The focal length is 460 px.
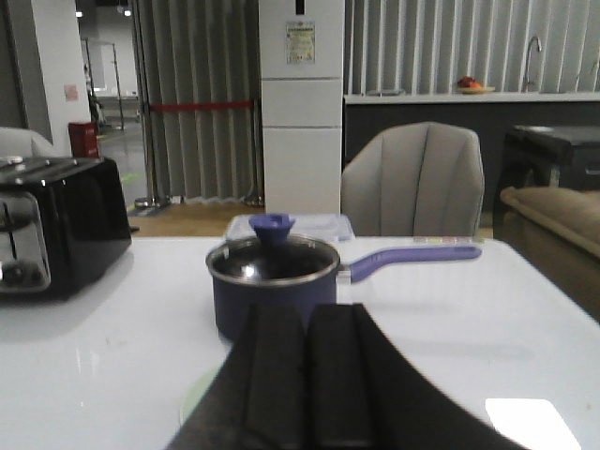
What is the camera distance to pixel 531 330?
586 mm

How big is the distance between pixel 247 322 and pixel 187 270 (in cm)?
70.6

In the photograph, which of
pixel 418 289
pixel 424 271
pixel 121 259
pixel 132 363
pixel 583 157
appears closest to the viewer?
pixel 132 363

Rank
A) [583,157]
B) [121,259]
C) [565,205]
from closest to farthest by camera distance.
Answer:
[121,259] → [565,205] → [583,157]

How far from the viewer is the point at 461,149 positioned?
1.486m

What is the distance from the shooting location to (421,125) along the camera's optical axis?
161.9cm

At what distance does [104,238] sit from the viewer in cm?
76.6

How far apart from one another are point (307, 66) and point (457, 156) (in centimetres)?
191.9

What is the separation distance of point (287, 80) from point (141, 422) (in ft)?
9.831

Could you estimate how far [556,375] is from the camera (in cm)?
49.6

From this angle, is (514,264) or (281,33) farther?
(281,33)

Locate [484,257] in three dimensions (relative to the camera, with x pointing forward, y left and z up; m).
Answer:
(0.825, -0.333, -0.077)

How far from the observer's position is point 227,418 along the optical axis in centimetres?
7.3

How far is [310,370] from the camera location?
9.1 cm

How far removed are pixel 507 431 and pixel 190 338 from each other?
36.1 centimetres

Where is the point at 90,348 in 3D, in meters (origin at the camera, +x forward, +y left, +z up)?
(0.559, 0.248, -0.161)

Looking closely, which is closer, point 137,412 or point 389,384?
point 389,384

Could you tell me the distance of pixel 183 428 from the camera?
0.071 m

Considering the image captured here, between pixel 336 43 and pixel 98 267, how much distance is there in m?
2.728

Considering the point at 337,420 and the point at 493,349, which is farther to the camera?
the point at 493,349

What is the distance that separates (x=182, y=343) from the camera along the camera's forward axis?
56.6cm

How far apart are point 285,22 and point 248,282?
114.71 inches

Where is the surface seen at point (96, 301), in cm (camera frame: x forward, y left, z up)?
(68.3, 29.5, -12.8)
